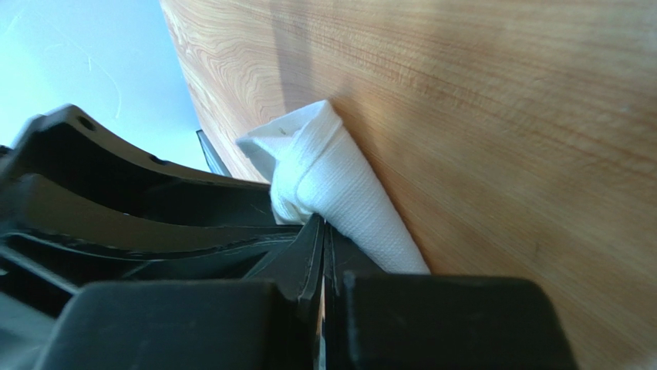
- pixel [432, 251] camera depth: 4 inches
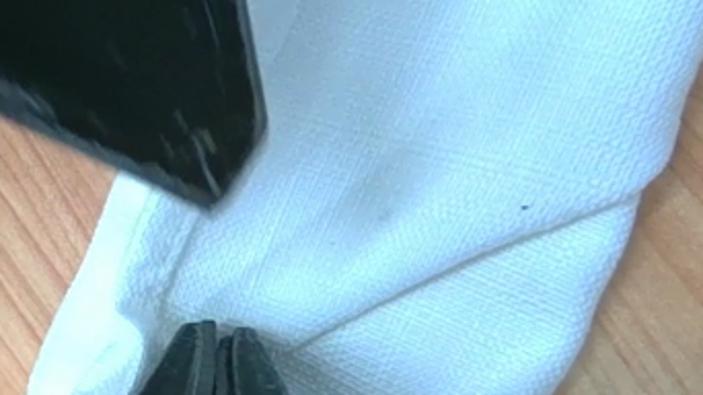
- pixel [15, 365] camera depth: 6 inches
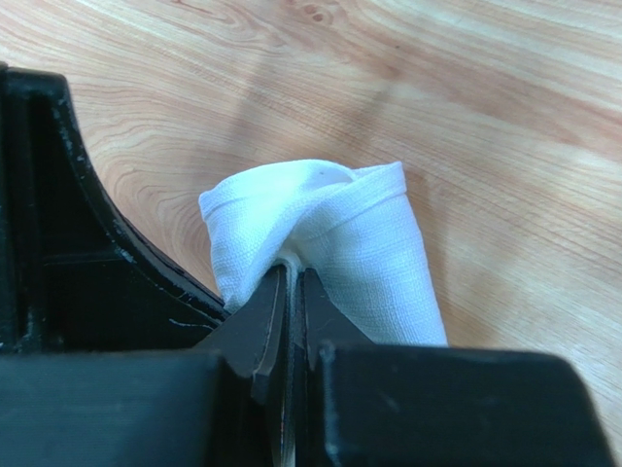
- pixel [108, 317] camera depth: 4 inches
